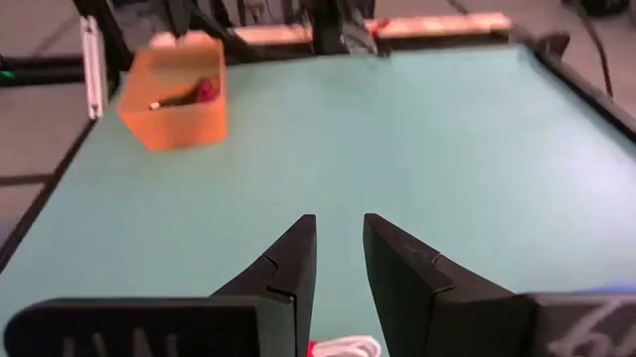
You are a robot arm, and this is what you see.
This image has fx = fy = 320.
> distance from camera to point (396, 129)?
43.8 cm.
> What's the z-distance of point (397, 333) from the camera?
7.8 cm.
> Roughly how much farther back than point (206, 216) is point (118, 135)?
9.9 cm.
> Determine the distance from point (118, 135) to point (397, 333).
48.5 cm.
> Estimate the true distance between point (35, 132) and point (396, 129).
220.7 cm.
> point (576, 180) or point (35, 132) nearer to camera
Point (576, 180).
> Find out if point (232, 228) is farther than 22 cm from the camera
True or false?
True.
